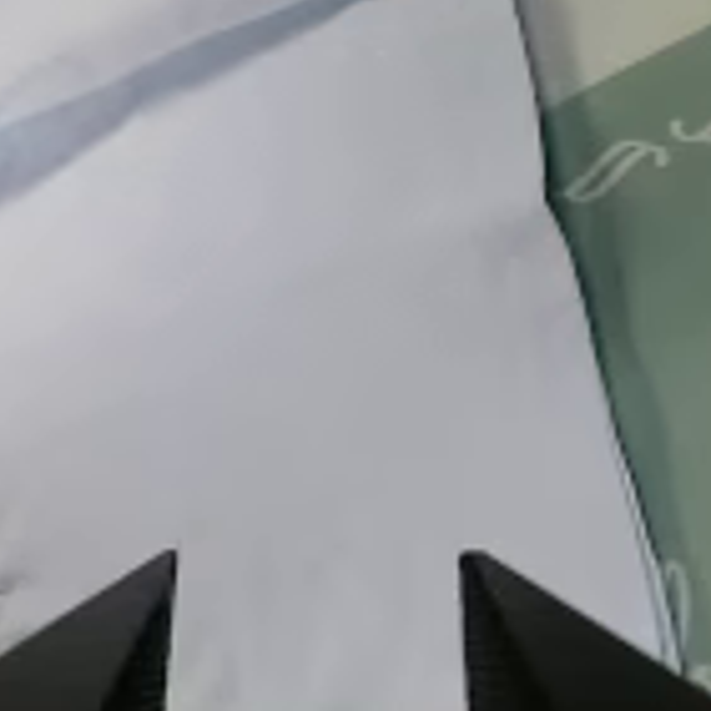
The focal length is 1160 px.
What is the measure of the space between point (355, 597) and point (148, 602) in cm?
18.1

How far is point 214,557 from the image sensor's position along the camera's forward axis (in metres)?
0.387

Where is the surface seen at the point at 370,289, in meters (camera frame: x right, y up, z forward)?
(0.004, 0.018, 0.321)

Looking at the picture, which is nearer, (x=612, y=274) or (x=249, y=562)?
(x=612, y=274)

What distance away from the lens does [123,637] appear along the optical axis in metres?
0.156

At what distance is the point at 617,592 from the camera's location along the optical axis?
0.281m

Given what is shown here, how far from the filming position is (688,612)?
10.59 inches

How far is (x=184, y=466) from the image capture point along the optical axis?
39.3cm

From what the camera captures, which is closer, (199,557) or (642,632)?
(642,632)

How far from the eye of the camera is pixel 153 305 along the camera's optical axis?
1.282ft

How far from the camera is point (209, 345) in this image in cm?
37.4

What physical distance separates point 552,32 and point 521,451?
10.2 cm

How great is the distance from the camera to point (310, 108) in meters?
0.325

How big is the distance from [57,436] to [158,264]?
9.9cm

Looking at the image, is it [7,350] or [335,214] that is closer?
[335,214]

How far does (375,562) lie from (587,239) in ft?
0.390

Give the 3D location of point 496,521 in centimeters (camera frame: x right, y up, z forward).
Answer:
(3.7, -4.4, 30.3)

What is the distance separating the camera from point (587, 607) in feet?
0.944

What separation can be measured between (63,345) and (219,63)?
13.9 centimetres

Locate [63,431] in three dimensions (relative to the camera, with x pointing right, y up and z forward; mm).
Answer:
(-113, -29, 442)

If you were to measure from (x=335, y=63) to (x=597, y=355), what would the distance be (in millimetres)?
109
